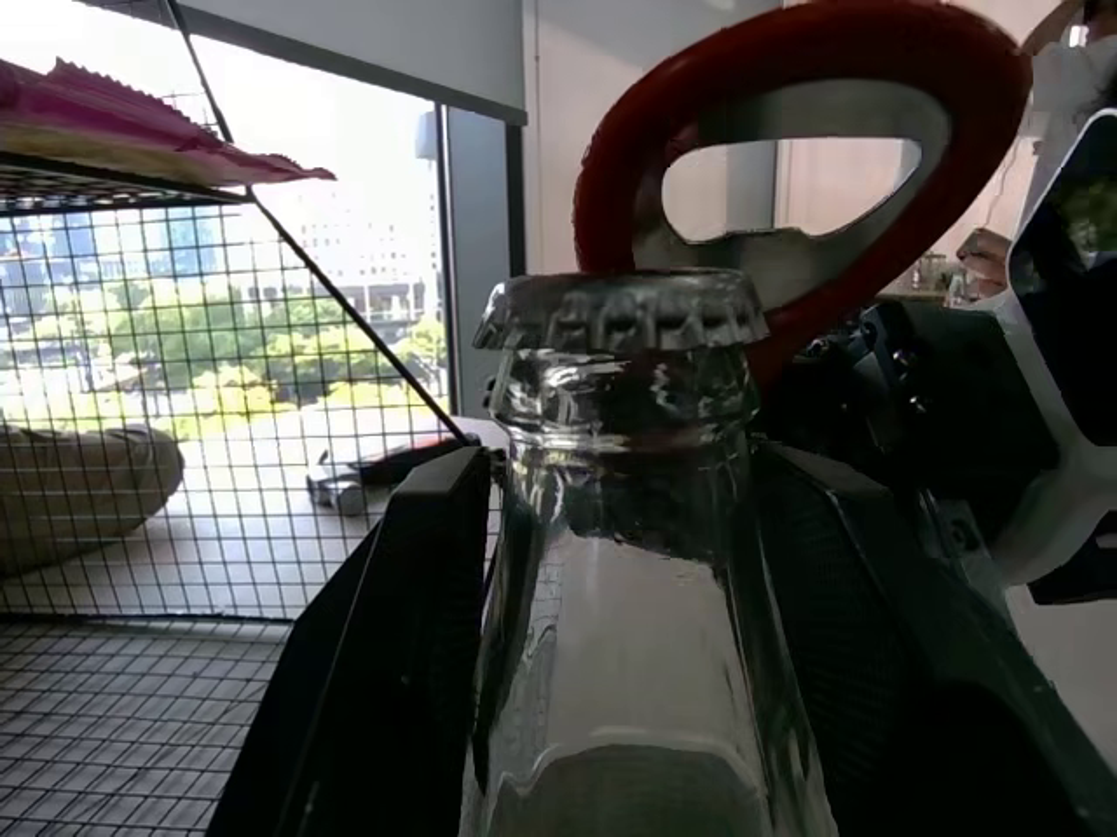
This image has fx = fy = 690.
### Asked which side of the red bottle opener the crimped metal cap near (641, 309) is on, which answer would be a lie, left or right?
right

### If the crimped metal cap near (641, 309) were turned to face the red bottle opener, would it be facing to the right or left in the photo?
right

